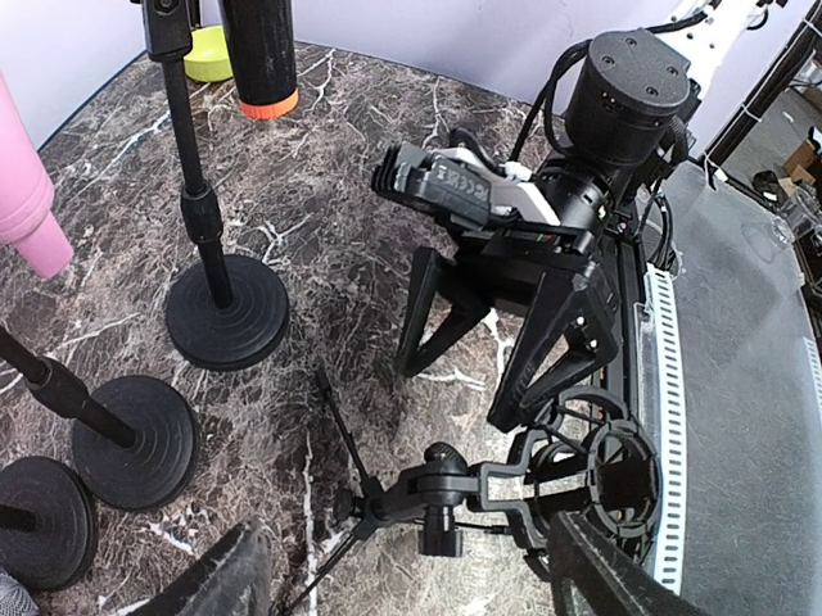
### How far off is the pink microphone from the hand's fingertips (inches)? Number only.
6.1

